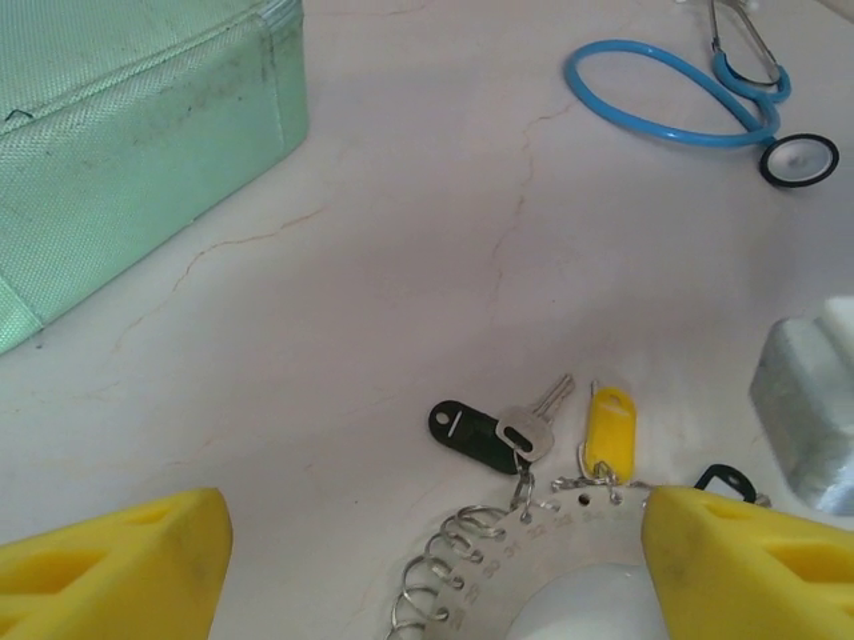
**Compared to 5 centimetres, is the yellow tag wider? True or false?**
false

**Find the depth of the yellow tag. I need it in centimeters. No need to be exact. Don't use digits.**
twenty-four centimetres

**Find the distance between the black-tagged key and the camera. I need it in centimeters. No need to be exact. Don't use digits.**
twenty-three centimetres

